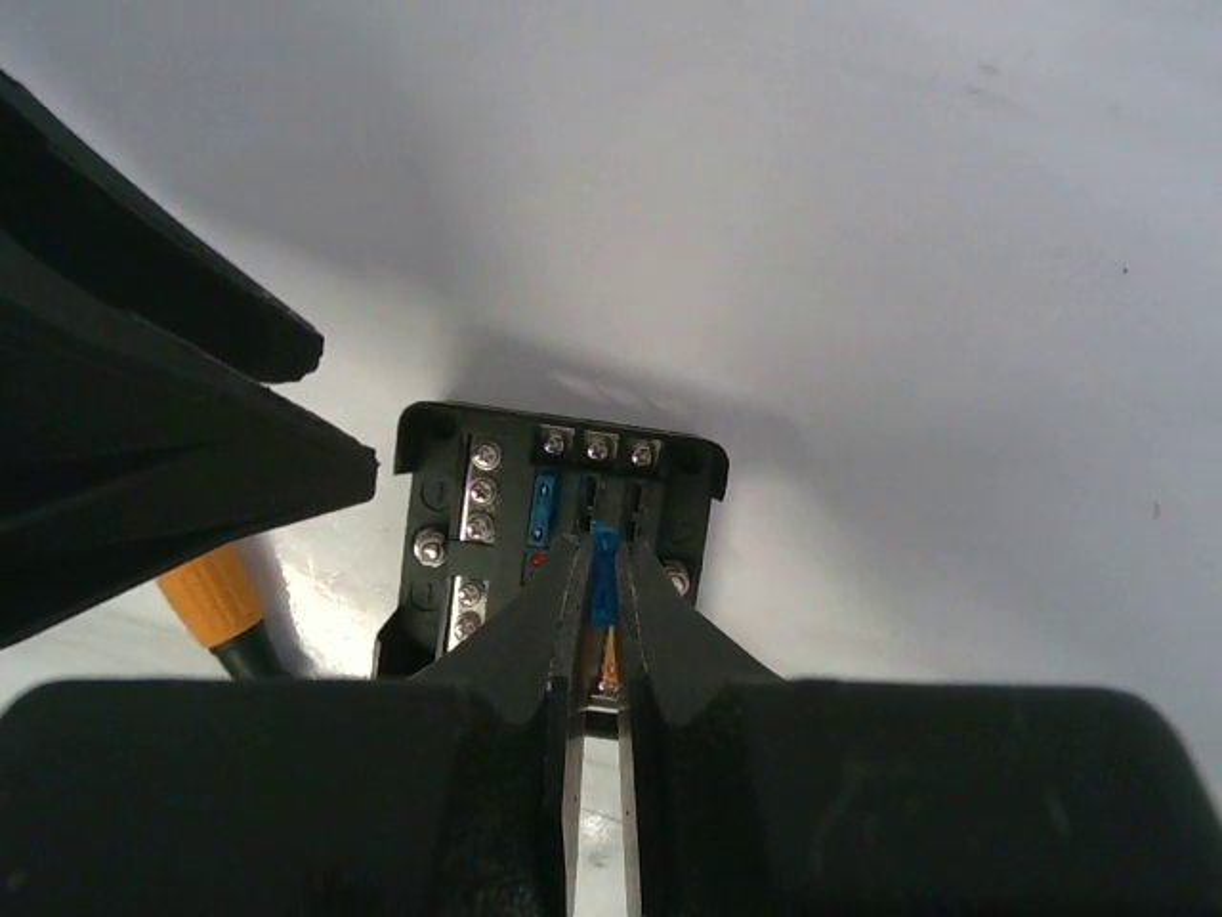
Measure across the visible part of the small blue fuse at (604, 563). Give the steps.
Actual size: about 2.1 cm
Edge pixels: (603, 627), (605, 524)
Size in pixels = sqrt((605 - 603)^2 + (627 - 524)^2) = 103 px
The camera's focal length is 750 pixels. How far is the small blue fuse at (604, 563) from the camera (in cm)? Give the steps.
Distance from the camera = focal length * actual size / size in pixels = 750 * 2.1 / 103 = 15.3 cm
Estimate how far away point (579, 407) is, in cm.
23.1
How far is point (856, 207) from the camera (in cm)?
22.4
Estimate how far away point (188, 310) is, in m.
0.162
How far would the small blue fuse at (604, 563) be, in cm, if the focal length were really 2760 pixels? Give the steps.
Distance from the camera = focal length * actual size / size in pixels = 2760 * 2.1 / 103 = 56.3 cm
